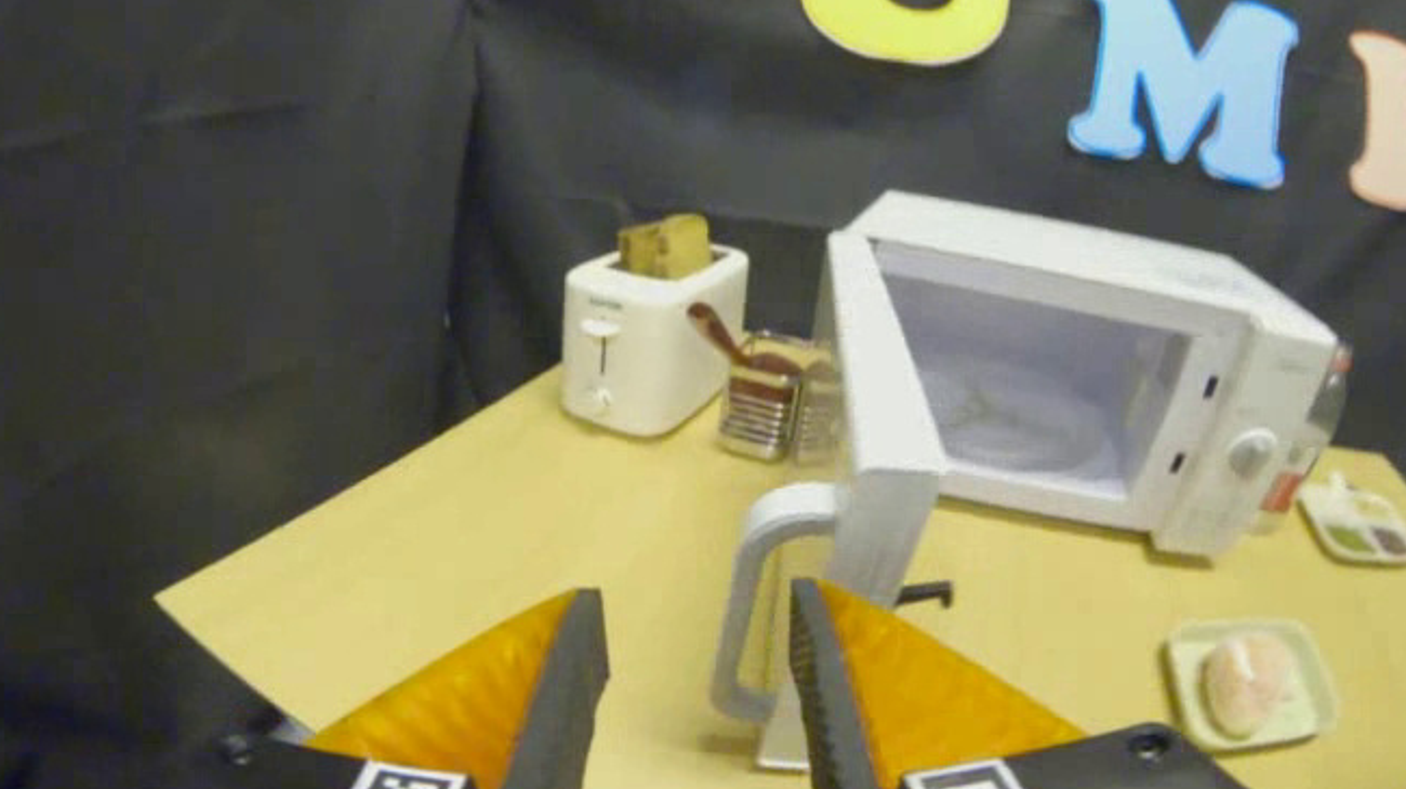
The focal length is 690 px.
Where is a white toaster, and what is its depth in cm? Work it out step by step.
Position in the image: (643, 364)
Endpoints: (563, 341), (710, 341)
Size in pixels = 710 - 563 = 147 px
True size ~ 14.8 cm
Distance = focal length * true size / size in pixels = 690 * 14.8 / 147 = 69.5 cm
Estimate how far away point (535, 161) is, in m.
1.03
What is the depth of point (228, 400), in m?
0.72
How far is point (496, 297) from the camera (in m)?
1.12
